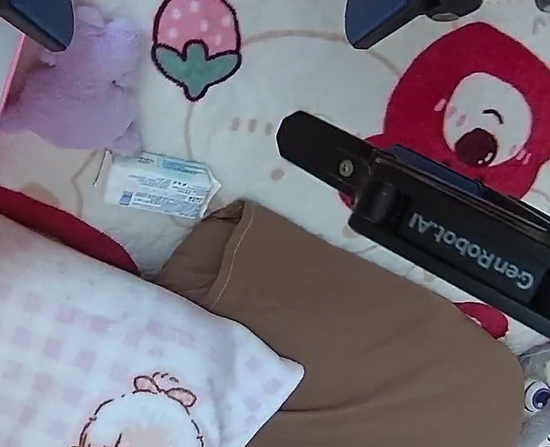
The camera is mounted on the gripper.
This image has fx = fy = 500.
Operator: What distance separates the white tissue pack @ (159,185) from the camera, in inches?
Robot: 14.9
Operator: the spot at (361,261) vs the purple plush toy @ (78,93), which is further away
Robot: spot at (361,261)
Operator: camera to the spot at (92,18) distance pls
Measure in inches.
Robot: 10.8
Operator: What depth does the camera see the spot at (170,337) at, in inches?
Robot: 14.9
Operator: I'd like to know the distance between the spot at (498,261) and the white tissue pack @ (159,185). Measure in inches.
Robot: 11.8
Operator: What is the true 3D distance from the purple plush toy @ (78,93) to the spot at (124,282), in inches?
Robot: 6.3
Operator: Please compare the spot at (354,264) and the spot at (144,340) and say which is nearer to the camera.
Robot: spot at (144,340)
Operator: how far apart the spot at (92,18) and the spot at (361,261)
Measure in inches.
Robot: 13.8
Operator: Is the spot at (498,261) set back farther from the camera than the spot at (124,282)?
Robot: no
